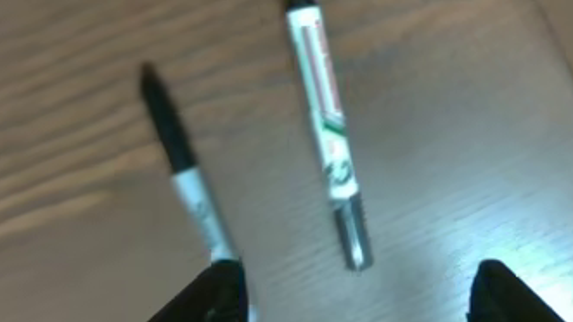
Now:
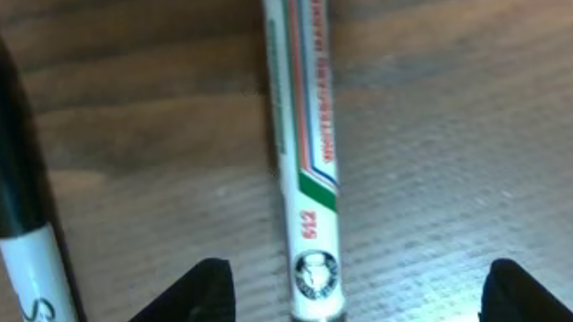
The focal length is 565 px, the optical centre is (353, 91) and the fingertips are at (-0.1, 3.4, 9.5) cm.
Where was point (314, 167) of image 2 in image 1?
[330, 115]
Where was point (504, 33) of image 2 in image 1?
[428, 29]
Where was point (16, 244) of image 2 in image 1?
[184, 175]
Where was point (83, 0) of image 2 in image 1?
[197, 46]
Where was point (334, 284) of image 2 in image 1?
[351, 176]
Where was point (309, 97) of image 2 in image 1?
[322, 79]
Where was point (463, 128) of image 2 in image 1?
[413, 85]
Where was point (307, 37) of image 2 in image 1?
[316, 48]
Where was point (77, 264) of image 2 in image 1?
[212, 185]
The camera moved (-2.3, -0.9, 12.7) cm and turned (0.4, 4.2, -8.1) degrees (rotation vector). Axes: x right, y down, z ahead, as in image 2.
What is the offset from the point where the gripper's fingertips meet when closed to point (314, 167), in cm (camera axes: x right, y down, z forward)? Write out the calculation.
Same point in image 1: (330, 115)
Lens distortion: small
Without the rotation = (330, 115) rotated by (-0.4, -4.2, 8.1) degrees = (285, 113)
Shift in y = 113 − 167 = -54 px
Pixels from centre = 113 − 91 = 22 px
Depth = (focal length × move down − pixels from centre × move ahead) ÷ shift = (565 × (-0.9) − 22 × 12.7) ÷ (-54) = (-508.5 − 279.4) ÷ (-54) = -787.9 ÷ (-54) = 14.6 cm
Right of the camera = (x − centre x) × depth ÷ focal length = (314 − 353) × 14.6 ÷ 565 = -1.0 cm
Down from the camera = (y − centre y) × depth ÷ focal length = (167 − 91) × 14.6 ÷ 565 = 2.0 cm
From the fingertips = (right, down, depth) − fingertips = (-1.0, 2.0, 14.6) − (-0.1, 3.4, 9.5) = (-0.9, -1.4, 5.1) cm
If I closed now, would that point be between the fingertips? no
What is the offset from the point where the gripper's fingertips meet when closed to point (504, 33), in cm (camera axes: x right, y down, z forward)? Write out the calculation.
Same point in image 1: (428, 29)
Lens distortion: small
Without the rotation = (428, 29) rotated by (-0.4, -4.2, 8.1) degrees = (394, 42)
Shift in x = 394 − 504 = -110 px
Pixels from centre = 394 − 353 = 41 px
Depth = (focal length × move right − pixels from centre × move ahead) ÷ shift = (565 × (-2.3) − 41 × 12.7) ÷ (-110) = (-1299.5 − 520.7) ÷ (-110) = -1820.2 ÷ (-110) = 16.5 cm
Right of the camera = (x − centre x) × depth ÷ focal length = (504 − 353) × 16.5 ÷ 565 = 4.4 cm
Down from the camera = (y − centre y) × depth ÷ focal length = (33 − 91) × 16.5 ÷ 565 = -1.7 cm
From the fingertips = (right, down, depth) − fingertips = (4.4, -1.7, 16.5) − (-0.1, 3.4, 9.5) = (4.5, -5.1, 7.0) cm
If I closed now, would that point be between the fingertips? no
